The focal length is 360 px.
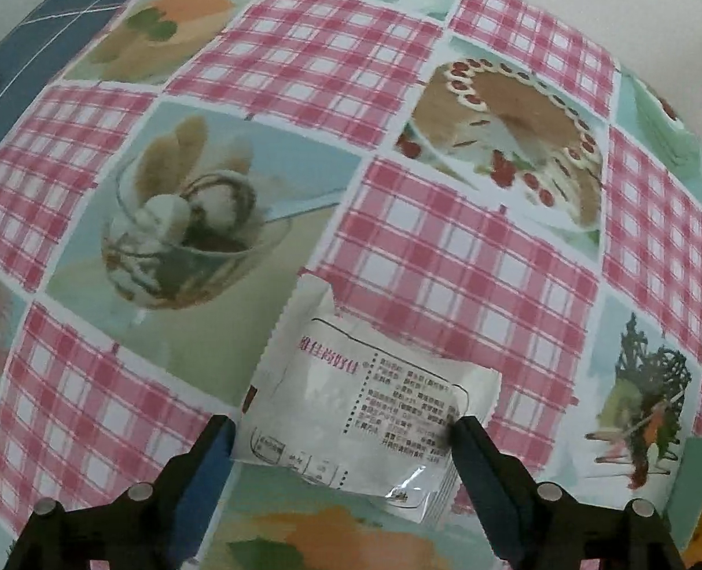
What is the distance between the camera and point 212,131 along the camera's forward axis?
150mm

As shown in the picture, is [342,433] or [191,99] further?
[191,99]

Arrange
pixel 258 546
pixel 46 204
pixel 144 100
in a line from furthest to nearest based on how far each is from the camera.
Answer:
pixel 144 100 > pixel 46 204 > pixel 258 546

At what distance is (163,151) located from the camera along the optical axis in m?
0.145

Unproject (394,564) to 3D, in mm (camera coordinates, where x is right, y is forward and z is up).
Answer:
(18, 105, -106)

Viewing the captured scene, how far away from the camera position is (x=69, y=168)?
0.462 feet

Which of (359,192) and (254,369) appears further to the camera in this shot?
(359,192)

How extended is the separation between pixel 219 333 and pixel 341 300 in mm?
48

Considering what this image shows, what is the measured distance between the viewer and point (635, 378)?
0.443 feet

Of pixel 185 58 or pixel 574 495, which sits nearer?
pixel 574 495

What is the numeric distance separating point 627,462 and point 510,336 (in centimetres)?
10.1

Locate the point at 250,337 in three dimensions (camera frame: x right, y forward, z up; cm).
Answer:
(-3.7, 12.6, -1.9)

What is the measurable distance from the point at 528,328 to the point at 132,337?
0.163 meters

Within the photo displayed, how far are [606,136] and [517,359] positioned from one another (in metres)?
0.167

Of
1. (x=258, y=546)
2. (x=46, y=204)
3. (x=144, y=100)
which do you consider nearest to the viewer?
(x=258, y=546)

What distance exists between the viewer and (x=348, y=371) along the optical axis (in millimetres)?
118

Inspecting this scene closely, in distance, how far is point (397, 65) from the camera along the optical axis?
169mm

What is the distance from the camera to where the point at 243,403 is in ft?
0.385

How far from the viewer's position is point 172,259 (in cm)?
13.2

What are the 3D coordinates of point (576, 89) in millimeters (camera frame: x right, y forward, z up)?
(150, 178, 137)

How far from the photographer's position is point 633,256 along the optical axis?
0.502ft

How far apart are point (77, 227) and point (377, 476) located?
171mm

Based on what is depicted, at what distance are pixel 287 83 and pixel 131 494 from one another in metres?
0.184
